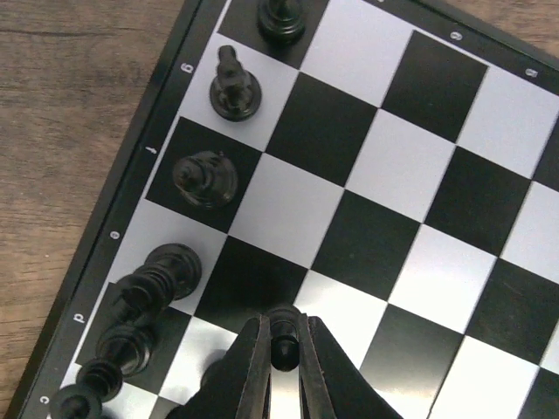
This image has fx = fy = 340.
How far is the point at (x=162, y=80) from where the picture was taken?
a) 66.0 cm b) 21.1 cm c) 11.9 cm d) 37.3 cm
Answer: c
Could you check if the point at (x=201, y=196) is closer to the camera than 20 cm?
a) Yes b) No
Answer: a
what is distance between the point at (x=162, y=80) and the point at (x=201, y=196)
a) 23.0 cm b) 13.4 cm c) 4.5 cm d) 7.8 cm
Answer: c
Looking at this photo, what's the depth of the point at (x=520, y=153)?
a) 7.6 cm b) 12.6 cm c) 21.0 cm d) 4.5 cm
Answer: b
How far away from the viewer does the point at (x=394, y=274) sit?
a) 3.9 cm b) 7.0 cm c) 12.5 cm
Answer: c
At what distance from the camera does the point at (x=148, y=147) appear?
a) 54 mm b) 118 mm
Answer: b
